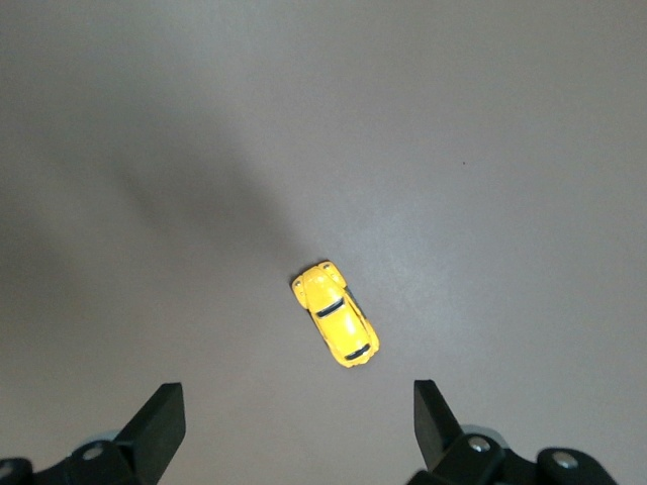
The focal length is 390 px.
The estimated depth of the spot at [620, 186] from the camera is 38.0 cm.
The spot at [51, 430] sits 37.6 cm from the camera.
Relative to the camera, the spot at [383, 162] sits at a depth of 36.8 cm.
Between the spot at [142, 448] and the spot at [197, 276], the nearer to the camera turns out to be the spot at [142, 448].
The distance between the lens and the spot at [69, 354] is 37.0 cm.
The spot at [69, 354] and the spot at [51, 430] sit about 8.0 cm from each other.
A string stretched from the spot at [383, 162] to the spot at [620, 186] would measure 23.6 cm.
